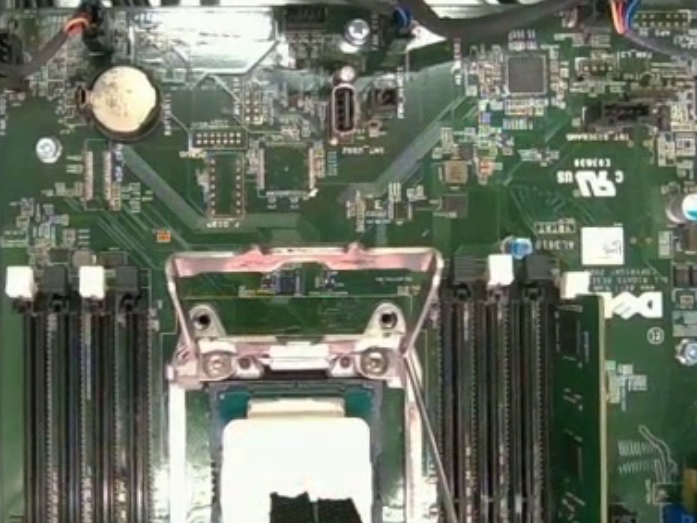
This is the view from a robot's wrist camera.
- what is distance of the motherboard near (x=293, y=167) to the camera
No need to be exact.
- 9 inches
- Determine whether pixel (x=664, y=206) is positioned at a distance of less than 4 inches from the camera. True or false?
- false
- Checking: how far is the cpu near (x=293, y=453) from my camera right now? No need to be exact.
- 8 inches
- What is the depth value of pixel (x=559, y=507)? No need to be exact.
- 9 inches
